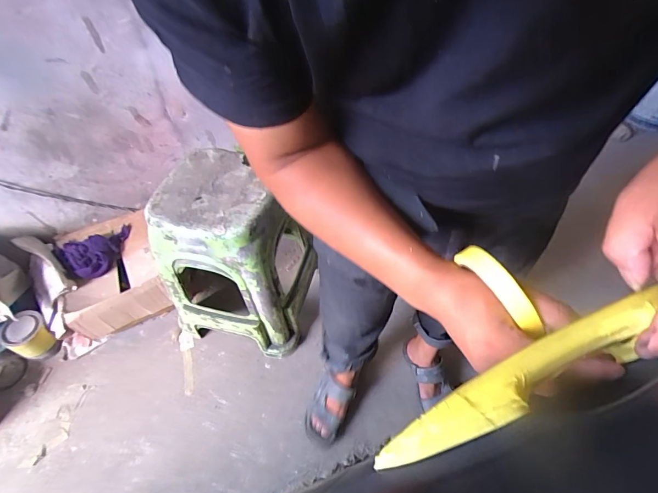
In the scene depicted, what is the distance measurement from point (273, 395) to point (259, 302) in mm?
320

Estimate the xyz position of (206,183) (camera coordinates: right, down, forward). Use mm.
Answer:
(-298, -153, 906)

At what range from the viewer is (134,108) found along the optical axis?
105.7 centimetres

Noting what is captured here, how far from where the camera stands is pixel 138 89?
3.315 feet

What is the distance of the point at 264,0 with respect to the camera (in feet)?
0.688

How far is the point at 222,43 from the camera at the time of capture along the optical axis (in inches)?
10.20

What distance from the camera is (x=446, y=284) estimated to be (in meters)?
0.307

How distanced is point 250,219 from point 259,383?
0.549 metres

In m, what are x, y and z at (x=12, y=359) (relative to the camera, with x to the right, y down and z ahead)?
(-1.010, 0.363, 1.186)

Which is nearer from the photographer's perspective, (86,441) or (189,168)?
(189,168)

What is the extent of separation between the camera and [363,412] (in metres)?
1.029

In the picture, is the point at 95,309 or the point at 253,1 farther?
the point at 95,309

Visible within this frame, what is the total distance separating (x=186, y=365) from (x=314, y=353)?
40.1cm

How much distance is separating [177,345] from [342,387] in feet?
1.863

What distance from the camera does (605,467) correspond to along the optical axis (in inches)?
6.10

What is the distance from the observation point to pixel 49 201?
1.171 metres

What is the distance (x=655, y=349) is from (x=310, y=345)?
1.001m

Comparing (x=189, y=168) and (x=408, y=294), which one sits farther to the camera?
(x=189, y=168)

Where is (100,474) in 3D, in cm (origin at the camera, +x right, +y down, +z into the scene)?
(-59.9, 59.9, 97.5)

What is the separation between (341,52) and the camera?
0.225 meters

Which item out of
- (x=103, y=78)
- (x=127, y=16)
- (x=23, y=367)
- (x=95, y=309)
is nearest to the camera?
(x=127, y=16)

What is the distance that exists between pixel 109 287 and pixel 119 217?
26.0 cm

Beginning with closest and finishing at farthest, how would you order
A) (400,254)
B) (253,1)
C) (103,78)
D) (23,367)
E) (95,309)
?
(253,1) → (400,254) → (103,78) → (95,309) → (23,367)
